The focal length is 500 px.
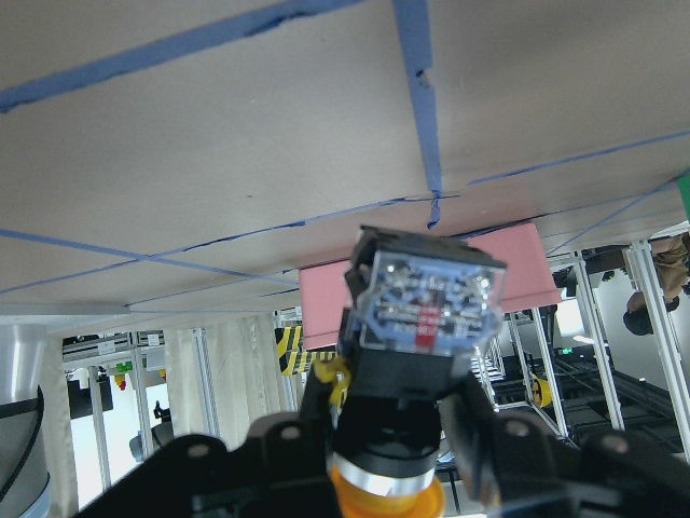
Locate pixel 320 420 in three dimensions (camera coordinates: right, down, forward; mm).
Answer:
(-8, 38, 117)

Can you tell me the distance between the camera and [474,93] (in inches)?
8.60

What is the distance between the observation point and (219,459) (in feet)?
0.334

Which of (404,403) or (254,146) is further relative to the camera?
(254,146)

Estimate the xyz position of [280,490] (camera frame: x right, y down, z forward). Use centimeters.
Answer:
(-1.2, 3.8, 8.3)

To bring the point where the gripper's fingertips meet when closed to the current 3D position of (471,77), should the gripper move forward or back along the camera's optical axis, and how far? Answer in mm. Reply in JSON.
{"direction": "forward", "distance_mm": 43}

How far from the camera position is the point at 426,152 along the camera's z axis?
28.6cm

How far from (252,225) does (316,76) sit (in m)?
0.214

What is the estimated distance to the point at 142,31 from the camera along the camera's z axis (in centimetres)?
13.8

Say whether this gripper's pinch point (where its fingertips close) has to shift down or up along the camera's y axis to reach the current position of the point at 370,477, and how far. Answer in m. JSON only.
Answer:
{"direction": "down", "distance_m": 0.018}

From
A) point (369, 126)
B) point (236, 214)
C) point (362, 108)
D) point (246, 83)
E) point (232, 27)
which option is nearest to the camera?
point (232, 27)

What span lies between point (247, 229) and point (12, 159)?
19.9 centimetres

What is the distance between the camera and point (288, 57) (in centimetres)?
16.4

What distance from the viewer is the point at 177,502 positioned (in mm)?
92

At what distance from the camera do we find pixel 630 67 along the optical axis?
0.726 ft

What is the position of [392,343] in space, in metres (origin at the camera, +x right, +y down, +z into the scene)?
(0.010, 0.021, 0.124)

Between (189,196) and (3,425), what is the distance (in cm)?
42.7

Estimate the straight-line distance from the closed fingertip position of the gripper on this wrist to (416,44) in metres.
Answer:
0.112

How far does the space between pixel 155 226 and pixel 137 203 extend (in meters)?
0.054

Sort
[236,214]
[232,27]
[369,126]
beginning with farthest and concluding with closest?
[236,214], [369,126], [232,27]

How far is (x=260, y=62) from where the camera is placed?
0.535 ft

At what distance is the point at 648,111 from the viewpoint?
11.29 inches

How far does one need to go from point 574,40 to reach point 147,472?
7.70 inches

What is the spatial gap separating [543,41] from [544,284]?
1.450 feet

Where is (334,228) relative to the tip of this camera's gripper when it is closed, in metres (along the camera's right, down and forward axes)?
(-0.028, -0.064, 0.284)

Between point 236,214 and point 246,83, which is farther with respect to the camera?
point 236,214

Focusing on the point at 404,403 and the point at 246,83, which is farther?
the point at 246,83
